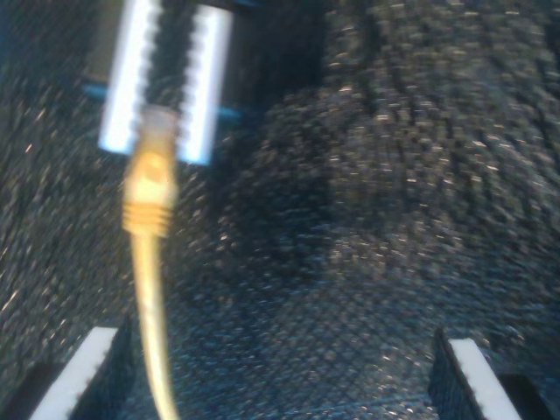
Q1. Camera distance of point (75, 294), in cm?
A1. Approximately 38.0 centimeters

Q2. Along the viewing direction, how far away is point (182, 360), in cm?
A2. Approximately 36.9 centimeters

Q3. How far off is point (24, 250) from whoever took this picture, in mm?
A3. Approximately 387 millimeters

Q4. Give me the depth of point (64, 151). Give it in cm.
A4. Approximately 39.5 centimeters

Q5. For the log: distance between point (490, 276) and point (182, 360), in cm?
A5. Approximately 22.0 centimeters

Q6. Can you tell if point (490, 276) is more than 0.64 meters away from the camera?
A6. No

